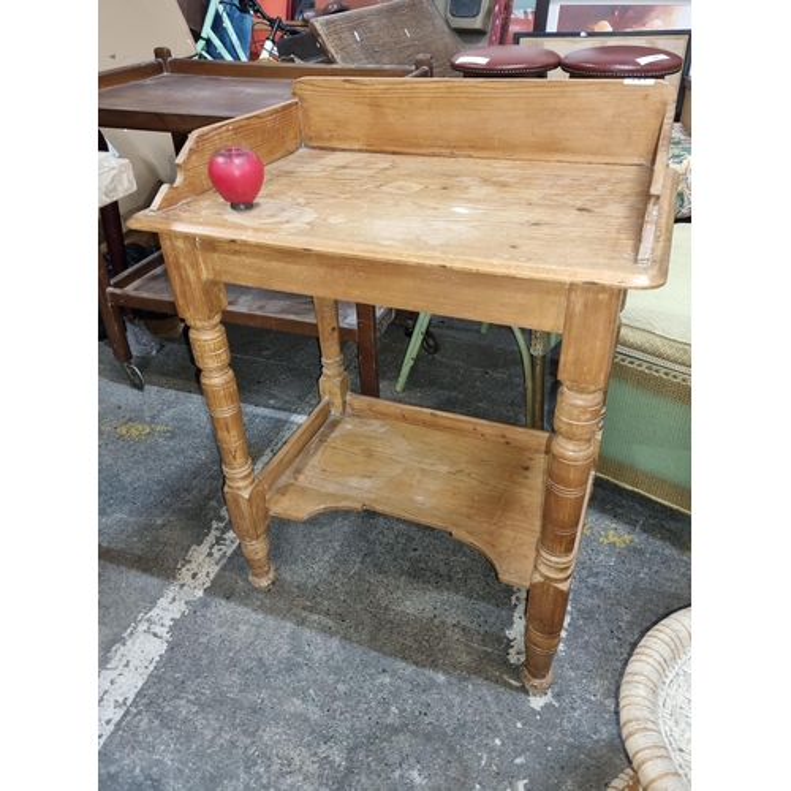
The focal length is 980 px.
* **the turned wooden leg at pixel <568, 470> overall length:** 58 cm
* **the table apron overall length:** 57 cm
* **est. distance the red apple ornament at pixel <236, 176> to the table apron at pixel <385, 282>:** 27 cm
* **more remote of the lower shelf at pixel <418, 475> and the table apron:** the lower shelf
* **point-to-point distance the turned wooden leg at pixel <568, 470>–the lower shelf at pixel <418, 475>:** 52 cm
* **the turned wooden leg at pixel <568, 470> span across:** 6 cm
